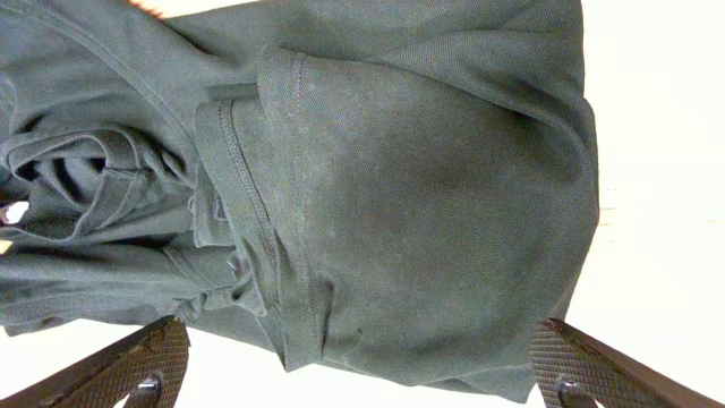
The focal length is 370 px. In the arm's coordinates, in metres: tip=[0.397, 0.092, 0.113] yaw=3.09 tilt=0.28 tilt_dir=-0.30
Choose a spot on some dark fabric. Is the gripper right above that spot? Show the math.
Dark fabric: pixel (300, 168)
Spot straight below the gripper: (410, 214)
Offset right in the image ≈ -0.053 m
Offset up in the image ≈ 0.019 m
Image right, in the arm's axes = (cos(yaw), sin(yaw)) = (cos(3.09), sin(3.09)) = (-0.999, 0.052)
Image up, in the arm's axes = (-sin(yaw), cos(yaw)) = (-0.052, -0.999)
Move = offset right * image right + offset up * image up = -0.053 * (-0.999, 0.052) + 0.019 * (-0.052, -0.999) = (0.052, -0.022) m
Goal = tip + move = (0.397, 0.092) + (0.052, -0.022) = (0.449, 0.070) m
Distance to move = sqrt(0.052^2 + (-0.022)^2) = 0.056 m
Lined up (within 0.02 m)? 0.056 >= 0.02, so no
